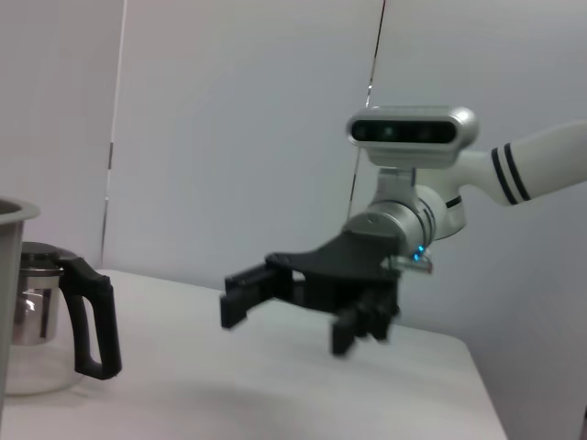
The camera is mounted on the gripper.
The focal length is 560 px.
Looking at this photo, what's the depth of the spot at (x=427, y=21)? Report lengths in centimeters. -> ~84.1 cm
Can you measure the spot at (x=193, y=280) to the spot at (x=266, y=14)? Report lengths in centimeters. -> ~43.9 cm
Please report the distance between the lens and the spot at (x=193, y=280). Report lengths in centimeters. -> ~92.3 cm
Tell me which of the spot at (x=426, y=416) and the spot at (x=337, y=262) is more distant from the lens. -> The spot at (x=426, y=416)
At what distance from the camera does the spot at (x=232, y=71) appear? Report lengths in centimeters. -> ~87.9 cm
